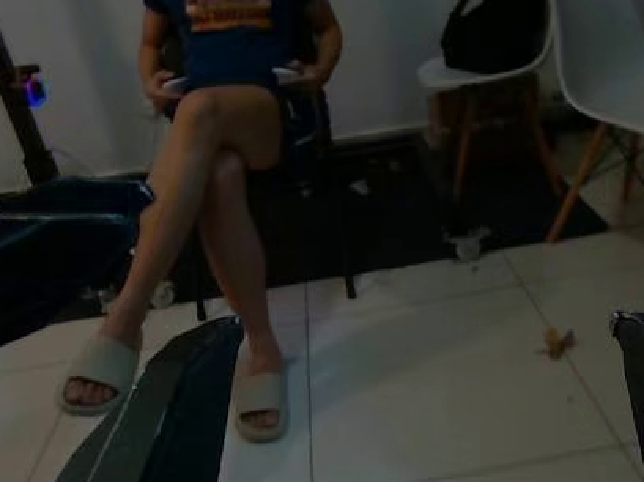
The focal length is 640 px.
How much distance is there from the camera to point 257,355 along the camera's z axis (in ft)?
4.36

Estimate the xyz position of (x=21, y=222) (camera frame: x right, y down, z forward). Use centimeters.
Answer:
(-7.4, -0.5, 16.5)

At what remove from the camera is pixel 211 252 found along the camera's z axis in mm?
1257

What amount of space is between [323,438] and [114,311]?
0.45m

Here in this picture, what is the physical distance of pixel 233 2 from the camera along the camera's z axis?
4.832 ft

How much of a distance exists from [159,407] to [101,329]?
1125mm

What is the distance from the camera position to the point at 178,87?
1.50 meters

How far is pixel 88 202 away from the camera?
173 millimetres

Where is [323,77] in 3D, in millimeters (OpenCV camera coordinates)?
(6, -397, 1559)

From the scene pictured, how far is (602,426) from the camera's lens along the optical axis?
1.10m

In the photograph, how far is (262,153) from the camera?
1.30 m

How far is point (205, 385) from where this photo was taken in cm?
9.2

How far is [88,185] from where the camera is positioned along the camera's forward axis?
176 mm

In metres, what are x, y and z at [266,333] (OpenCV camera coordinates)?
(-0.112, 0.189, 1.337)

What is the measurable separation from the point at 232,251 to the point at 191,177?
170 mm
